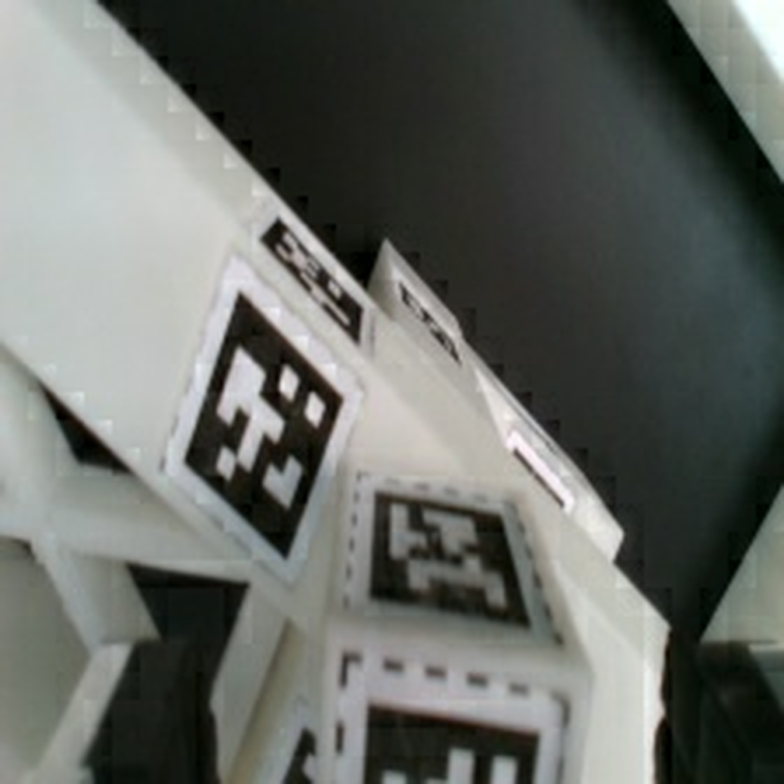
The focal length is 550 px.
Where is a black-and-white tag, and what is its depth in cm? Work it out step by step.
Pixel: (264, 418)
Edge pixels: (188, 394), (341, 445)
Span in the image = √((341 − 188)² + (445 − 394)²) = 161 px
Physical span ≈ 2.8 cm
Distance from the camera = focal length × physical span ÷ span in the image = 550 × 2.8 ÷ 161 = 9.6 cm
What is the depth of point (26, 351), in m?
0.096
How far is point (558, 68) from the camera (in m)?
0.182
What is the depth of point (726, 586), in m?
0.215
